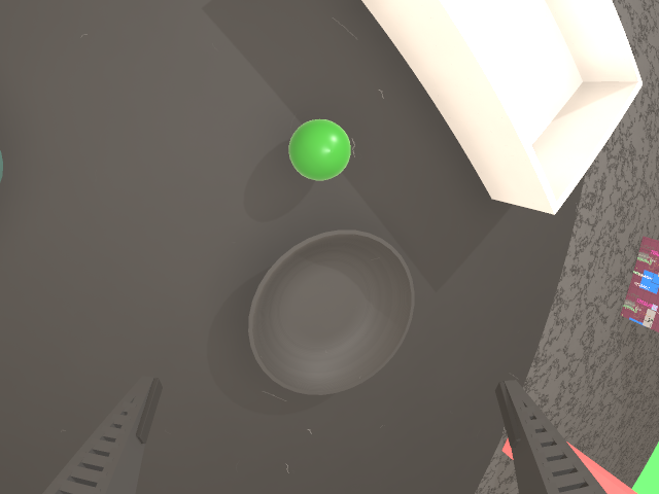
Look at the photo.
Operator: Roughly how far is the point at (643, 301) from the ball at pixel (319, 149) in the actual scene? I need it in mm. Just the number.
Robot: 2190
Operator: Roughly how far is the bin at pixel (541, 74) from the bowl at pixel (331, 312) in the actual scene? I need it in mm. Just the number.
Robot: 317
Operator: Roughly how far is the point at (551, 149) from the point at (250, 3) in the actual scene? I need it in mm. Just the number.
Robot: 298
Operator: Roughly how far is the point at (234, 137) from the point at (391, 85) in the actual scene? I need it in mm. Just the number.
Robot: 132
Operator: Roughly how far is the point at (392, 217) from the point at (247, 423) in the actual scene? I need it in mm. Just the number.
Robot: 219
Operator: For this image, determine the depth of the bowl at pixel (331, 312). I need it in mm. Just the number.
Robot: 342
